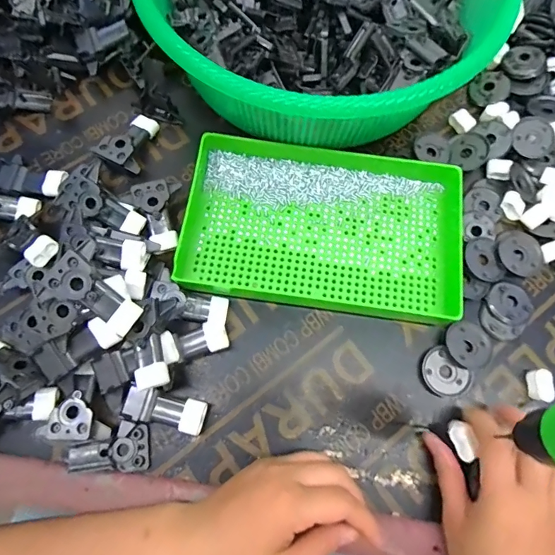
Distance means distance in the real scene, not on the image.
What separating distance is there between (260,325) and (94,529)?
198 millimetres

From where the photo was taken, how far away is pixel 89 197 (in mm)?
350

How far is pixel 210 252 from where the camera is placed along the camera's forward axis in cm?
37.1

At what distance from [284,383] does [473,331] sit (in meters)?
0.176

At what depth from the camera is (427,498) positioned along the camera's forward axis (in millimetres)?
320

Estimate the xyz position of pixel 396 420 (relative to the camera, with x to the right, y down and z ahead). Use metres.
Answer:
(0.101, 0.122, 0.341)

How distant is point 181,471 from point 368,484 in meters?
0.152

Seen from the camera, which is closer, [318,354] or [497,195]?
[318,354]

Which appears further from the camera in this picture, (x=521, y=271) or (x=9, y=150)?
(x=9, y=150)

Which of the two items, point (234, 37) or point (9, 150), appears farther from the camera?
point (9, 150)

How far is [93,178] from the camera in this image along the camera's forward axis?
1.177 feet

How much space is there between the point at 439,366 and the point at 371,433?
84 millimetres

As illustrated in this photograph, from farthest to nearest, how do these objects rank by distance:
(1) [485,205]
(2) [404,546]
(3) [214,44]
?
1. (1) [485,205]
2. (3) [214,44]
3. (2) [404,546]

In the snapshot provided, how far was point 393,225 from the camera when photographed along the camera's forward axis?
0.383m

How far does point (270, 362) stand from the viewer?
1.155 ft

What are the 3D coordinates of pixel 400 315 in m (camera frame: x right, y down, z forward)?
(0.111, 0.034, 0.365)

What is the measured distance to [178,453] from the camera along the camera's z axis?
0.329 meters

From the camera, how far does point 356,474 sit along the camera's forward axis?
0.328m

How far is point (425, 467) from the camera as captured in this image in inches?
12.93

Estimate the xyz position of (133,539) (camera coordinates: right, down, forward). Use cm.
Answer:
(-9.9, 18.0, 27.5)

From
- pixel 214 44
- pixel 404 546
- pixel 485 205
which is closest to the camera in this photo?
pixel 404 546

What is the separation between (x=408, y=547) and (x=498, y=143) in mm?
381

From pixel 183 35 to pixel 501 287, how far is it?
367mm
